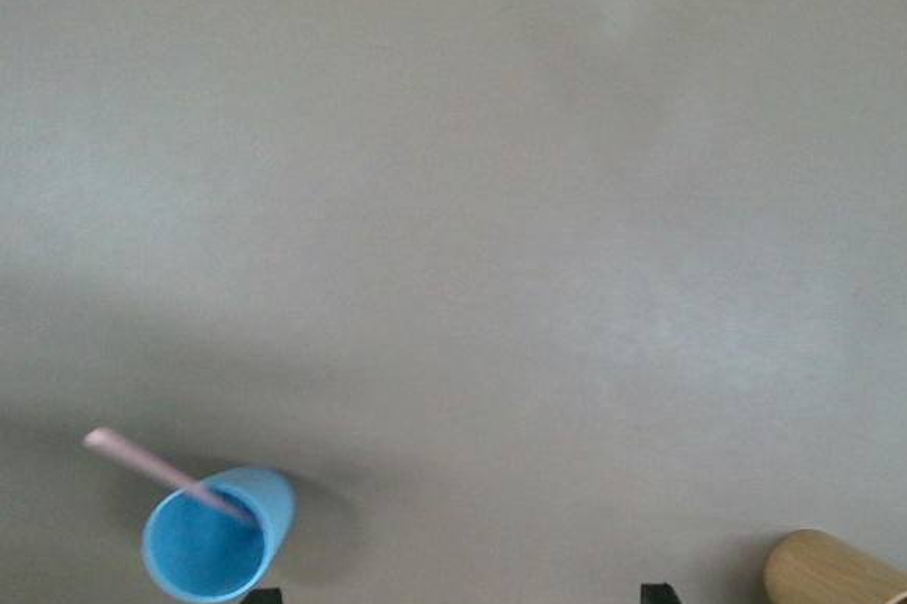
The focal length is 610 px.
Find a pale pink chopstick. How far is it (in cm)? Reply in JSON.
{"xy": [105, 440], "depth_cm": 33.6}
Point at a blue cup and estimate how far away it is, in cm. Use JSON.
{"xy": [204, 556], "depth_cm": 42.5}
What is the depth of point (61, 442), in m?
0.466
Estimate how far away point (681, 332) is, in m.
0.498
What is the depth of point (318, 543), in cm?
48.8
